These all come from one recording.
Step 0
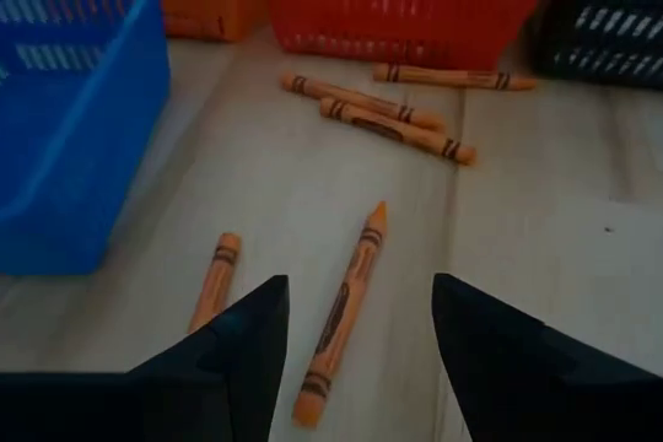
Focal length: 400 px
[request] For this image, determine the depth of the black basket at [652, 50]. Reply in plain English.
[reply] The black basket at [652, 50] lies at roughly 7.8 inches from the camera.
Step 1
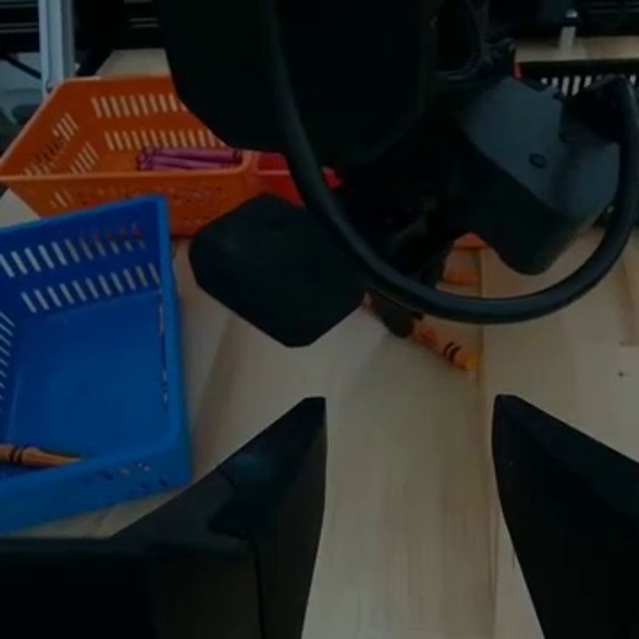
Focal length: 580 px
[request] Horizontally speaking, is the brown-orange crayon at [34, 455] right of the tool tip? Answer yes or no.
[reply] No.
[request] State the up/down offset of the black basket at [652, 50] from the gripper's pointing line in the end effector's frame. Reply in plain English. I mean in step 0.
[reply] Relative to where the jaws point in the wrist view, the black basket at [652, 50] is 2.6 inches up.
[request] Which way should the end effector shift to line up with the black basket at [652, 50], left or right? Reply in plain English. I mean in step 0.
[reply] For alignment with the black basket at [652, 50], the direction of travel is right.
